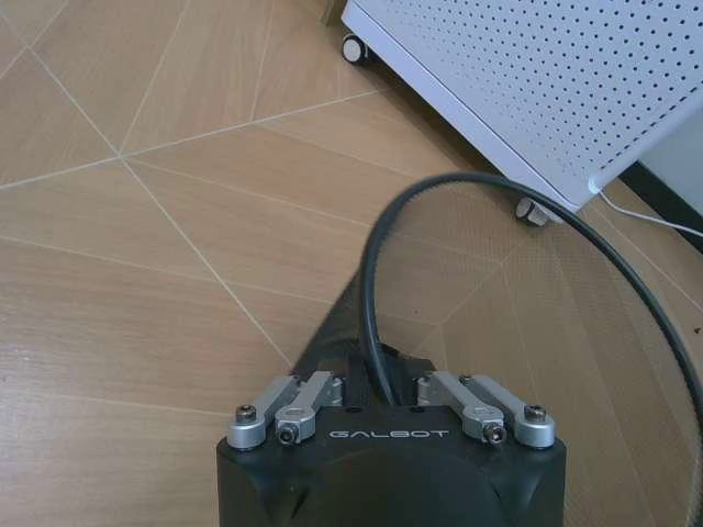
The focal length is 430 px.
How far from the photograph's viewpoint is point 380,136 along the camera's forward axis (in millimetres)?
746

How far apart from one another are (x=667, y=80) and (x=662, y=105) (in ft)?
0.100

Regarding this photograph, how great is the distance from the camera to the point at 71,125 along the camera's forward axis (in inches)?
19.49

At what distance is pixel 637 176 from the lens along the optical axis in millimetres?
1041

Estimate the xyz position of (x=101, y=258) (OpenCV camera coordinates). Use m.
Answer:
(-0.247, -0.010, 0.424)

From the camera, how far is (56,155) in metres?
0.466

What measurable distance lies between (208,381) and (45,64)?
0.451 m

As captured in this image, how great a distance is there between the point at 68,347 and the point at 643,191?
1.192 meters

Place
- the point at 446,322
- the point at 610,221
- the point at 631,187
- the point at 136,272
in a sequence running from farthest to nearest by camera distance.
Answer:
the point at 631,187 > the point at 610,221 > the point at 446,322 > the point at 136,272

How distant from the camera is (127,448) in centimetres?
34.5

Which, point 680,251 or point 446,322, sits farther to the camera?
point 680,251

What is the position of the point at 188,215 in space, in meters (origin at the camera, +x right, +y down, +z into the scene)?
(-0.188, -0.061, 0.494)

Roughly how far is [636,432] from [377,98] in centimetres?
68.8

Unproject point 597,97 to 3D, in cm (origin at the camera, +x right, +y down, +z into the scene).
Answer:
(34.1, -24.0, 59.7)

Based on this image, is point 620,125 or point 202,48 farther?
point 202,48

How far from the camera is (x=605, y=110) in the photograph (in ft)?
1.959

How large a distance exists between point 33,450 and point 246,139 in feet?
1.428

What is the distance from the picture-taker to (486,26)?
2.124 feet

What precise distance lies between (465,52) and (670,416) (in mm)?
650

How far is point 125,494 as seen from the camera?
1.070 feet

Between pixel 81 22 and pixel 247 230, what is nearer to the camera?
pixel 247 230

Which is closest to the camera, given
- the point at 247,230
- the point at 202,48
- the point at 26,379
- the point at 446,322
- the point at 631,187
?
the point at 26,379

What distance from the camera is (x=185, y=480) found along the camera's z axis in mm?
348
